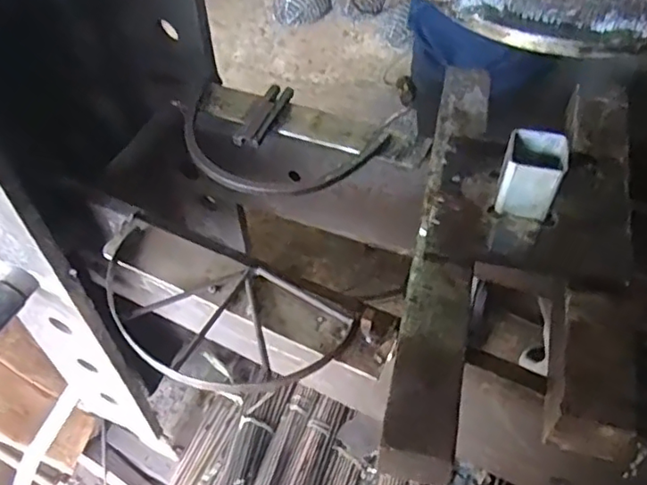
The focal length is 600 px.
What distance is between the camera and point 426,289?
1.543 ft

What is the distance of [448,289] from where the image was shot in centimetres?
46.6

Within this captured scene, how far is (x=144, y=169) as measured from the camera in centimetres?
77.5

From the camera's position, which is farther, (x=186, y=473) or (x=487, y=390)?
(x=186, y=473)

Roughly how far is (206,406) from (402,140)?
61.8 centimetres

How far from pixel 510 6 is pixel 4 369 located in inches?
39.12

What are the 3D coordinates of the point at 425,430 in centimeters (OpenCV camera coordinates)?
(6.7, 12.4, 39.8)

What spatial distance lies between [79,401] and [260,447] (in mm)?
288

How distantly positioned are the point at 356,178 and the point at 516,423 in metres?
0.333

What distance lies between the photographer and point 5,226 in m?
0.524

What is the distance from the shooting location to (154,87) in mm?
725

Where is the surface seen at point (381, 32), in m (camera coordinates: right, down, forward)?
(0.221, -0.801, 2.328)

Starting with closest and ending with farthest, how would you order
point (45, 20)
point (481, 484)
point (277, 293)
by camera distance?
point (277, 293) < point (45, 20) < point (481, 484)

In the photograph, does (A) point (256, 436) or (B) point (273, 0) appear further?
(B) point (273, 0)

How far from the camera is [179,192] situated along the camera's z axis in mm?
861

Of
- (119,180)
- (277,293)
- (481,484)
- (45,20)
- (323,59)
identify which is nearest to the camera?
(277,293)

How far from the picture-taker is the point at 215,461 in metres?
0.969

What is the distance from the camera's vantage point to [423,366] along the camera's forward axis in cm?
42.4

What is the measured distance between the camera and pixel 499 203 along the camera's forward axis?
49.8cm

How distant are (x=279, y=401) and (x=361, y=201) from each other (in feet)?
1.451

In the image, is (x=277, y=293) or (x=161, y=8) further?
(x=161, y=8)

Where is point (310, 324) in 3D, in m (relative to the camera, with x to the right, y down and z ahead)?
(-0.011, 0.069, 0.501)

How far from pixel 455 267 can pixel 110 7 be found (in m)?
0.471
